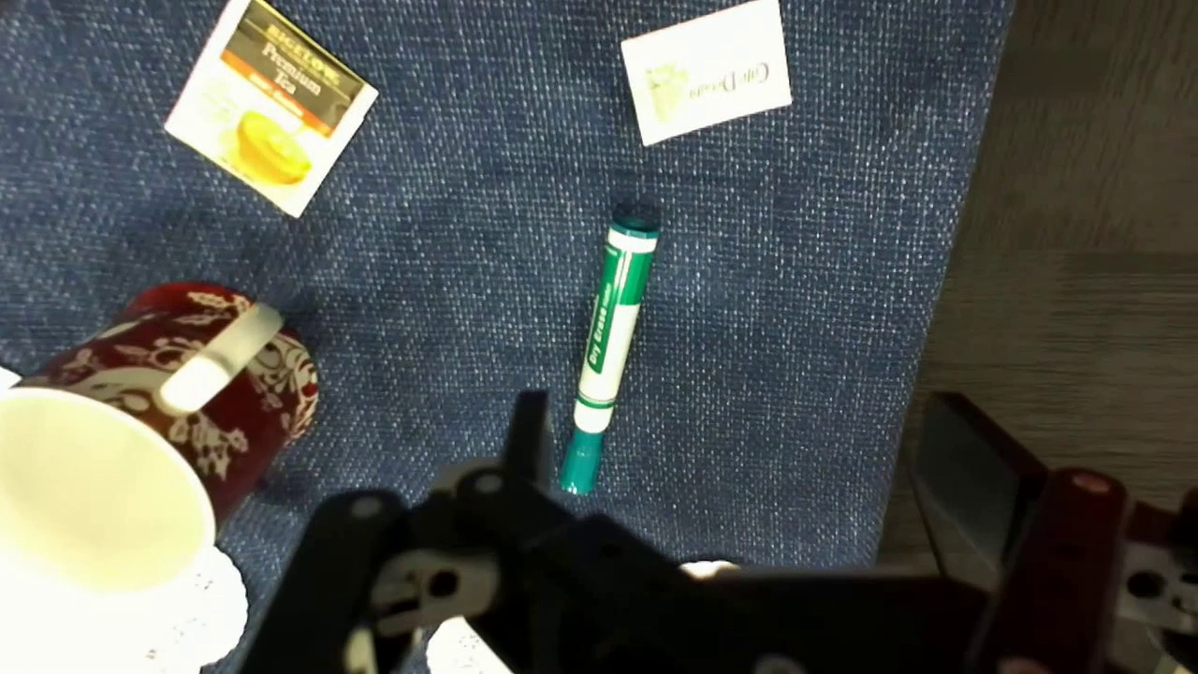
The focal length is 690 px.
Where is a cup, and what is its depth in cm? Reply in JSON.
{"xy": [147, 427], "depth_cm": 21.9}
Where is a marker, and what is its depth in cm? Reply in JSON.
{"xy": [630, 246], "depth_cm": 26.9}
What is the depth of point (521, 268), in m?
0.29
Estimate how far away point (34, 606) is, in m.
0.38
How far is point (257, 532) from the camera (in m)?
0.35
